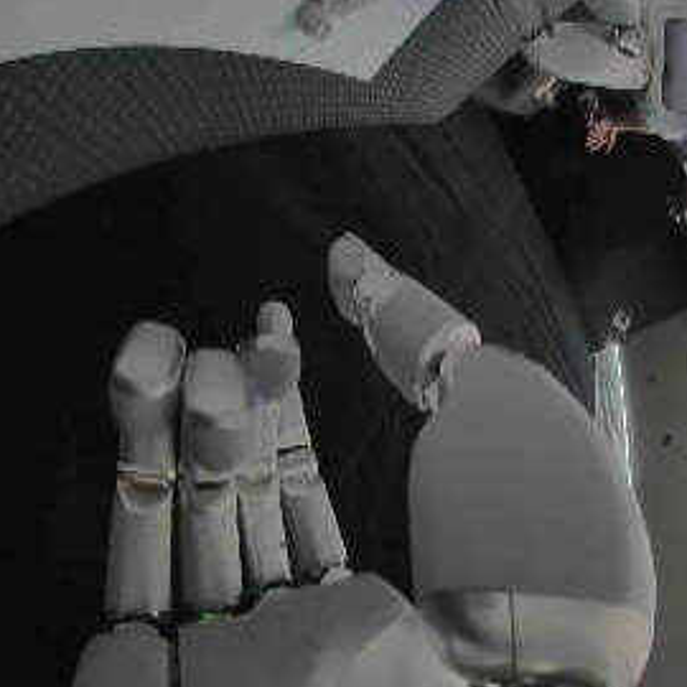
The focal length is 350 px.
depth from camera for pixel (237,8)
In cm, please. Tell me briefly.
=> 15.8 centimetres from the camera.
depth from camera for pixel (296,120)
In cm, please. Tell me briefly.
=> 32.6 centimetres from the camera.
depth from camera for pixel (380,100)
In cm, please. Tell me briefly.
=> 42.1 centimetres from the camera.
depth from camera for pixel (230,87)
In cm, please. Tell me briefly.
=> 21.9 centimetres from the camera.
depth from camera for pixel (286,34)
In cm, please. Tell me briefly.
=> 20.2 centimetres from the camera.
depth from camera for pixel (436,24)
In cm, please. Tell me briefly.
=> 31.6 centimetres from the camera.
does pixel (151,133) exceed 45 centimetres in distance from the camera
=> No.
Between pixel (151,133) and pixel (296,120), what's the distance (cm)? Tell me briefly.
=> Around 16.5 centimetres, point to point.
